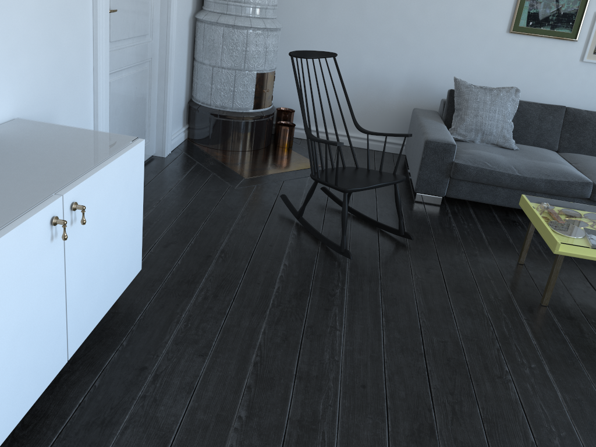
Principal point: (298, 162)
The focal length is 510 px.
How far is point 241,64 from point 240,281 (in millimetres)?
2086

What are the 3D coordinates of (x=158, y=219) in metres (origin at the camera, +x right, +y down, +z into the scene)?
(-0.82, 0.33, 3.00)

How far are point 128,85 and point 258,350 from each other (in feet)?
6.49

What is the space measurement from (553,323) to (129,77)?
9.16 ft

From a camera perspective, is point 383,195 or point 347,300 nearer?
point 347,300

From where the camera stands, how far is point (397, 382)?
6.53 ft

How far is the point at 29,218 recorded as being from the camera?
53.9 inches

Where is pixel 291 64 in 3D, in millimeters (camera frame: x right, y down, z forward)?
(-61, -891, 4686)

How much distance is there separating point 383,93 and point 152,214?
8.18 ft

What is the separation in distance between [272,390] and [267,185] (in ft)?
6.33

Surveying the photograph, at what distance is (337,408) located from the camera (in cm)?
183

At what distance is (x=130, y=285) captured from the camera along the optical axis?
2362mm

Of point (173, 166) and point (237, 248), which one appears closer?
point (237, 248)

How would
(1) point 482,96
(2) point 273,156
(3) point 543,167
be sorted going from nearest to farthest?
(3) point 543,167
(1) point 482,96
(2) point 273,156

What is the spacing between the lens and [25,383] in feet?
4.85

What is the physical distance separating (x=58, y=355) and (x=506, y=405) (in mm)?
1622

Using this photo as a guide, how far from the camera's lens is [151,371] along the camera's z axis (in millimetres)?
1887

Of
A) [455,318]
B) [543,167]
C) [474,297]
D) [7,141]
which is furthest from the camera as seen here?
[7,141]

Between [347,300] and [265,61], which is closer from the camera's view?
[347,300]

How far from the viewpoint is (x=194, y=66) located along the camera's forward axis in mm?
4281

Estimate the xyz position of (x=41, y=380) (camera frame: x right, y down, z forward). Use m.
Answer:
(-0.78, 0.67, 1.57)

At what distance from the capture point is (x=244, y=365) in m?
1.98

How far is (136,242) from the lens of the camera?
2174 millimetres
